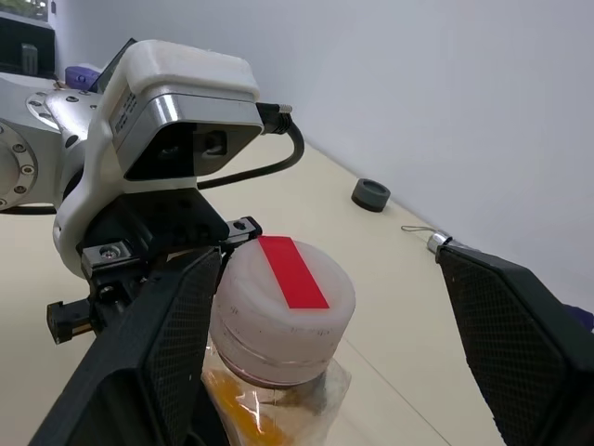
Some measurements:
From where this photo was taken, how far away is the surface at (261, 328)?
10.0 cm
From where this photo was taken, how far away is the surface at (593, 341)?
6.0 cm
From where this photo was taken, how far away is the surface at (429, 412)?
31.2 cm
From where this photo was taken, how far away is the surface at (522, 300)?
6.9 cm
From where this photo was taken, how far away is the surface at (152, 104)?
10.9 cm
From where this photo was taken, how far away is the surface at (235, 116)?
12.2 cm
